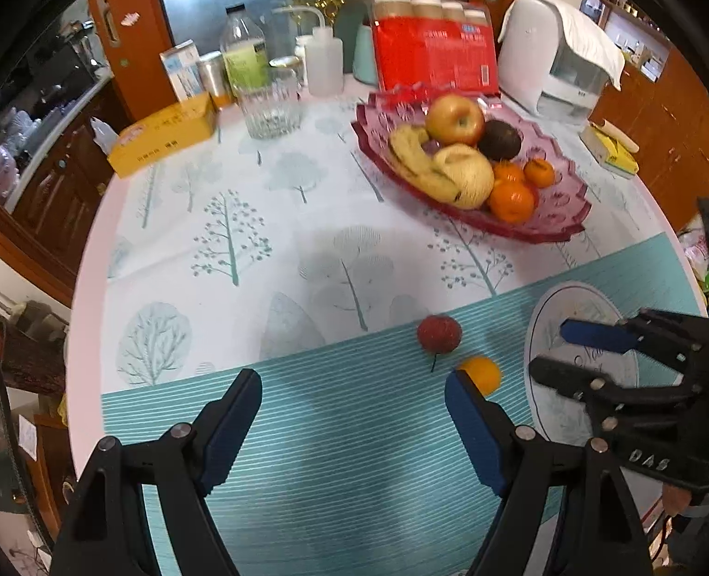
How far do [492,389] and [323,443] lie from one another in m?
0.13

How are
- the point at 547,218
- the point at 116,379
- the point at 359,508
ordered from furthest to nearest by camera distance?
the point at 547,218 > the point at 116,379 > the point at 359,508

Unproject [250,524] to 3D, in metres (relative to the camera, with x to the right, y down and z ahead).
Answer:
(-0.081, 0.184, 0.153)

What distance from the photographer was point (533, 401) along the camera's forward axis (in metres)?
0.20

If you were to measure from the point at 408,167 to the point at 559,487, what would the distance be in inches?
13.20

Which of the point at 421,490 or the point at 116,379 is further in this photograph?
the point at 116,379

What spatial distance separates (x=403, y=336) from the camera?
0.23 meters

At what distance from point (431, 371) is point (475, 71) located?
19.95 inches

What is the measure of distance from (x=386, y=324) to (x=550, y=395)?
17.2cm

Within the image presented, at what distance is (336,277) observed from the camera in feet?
0.82

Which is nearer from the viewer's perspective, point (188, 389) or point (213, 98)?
point (188, 389)

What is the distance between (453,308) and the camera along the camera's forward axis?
240 mm

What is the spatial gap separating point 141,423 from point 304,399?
0.527 feet

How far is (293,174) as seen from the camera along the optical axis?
310 millimetres

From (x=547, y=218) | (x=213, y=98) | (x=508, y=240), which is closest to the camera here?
(x=547, y=218)

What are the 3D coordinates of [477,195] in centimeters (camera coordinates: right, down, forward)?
(11.8, -8.9, 24.4)

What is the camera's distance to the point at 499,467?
6.0cm

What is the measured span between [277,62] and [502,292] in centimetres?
49.4

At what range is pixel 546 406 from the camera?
19.9cm

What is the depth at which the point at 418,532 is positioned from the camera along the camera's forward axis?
0.15m

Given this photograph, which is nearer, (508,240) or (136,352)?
(136,352)

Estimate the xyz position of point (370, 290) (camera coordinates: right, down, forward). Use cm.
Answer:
(1.4, 0.2, 24.5)

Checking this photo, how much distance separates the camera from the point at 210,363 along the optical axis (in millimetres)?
212
